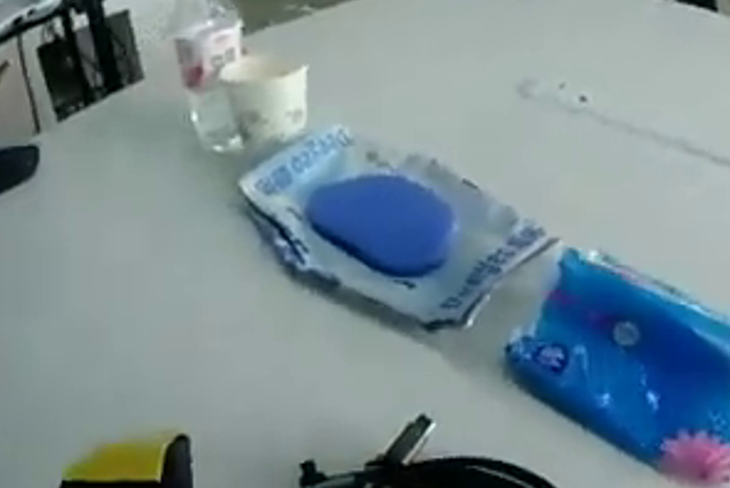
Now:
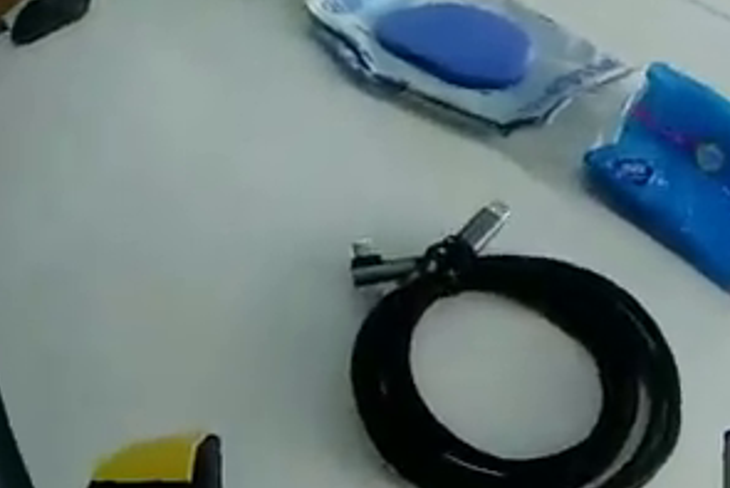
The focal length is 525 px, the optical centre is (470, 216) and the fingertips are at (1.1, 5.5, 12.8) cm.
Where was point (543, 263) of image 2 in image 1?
[468, 463]
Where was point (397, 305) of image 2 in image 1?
out of view
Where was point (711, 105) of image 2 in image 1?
[624, 287]
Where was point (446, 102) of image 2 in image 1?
[374, 299]
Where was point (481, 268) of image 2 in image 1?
[412, 475]
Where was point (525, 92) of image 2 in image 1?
[448, 280]
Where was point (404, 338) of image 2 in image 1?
out of view
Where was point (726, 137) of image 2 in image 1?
[641, 316]
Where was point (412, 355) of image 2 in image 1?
out of view
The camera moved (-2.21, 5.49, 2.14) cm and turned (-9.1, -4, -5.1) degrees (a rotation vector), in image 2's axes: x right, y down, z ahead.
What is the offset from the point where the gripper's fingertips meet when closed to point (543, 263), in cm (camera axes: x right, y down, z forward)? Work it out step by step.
In image 1: (468, 463)
Lens distortion: too large to triangulate
Estimated depth ≈ 19.8 cm
Right of the camera = (x − centre x) × depth / focal length = (543 − 470) × 19.8 / 525 = 2.8 cm
Down from the camera = (y − centre y) × depth / focal length = (263 − 216) × 19.8 / 525 = 1.8 cm
Offset = (right, down, depth) − fingertips = (2.8, 1.8, 19.8) − (1.1, 5.5, 12.8) = (1.7, -3.7, 7.0) cm
Between the fingers? no
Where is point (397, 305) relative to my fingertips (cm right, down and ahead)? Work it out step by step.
In image 1: out of view, so can't triangulate
Estimated depth ≈ 17.7 cm
Right of the camera = (x − centre x) × depth / focal length = (397 − 470) × 17.7 / 525 = -2.5 cm
Down from the camera = (y − centre y) × depth / focal length = (305 − 216) × 17.7 / 525 = 3.0 cm
Offset = (right, down, depth) − fingertips = (-2.5, 3.0, 17.7) − (1.1, 5.5, 12.8) = (-3.6, -2.5, 4.9) cm
Between the fingers? no
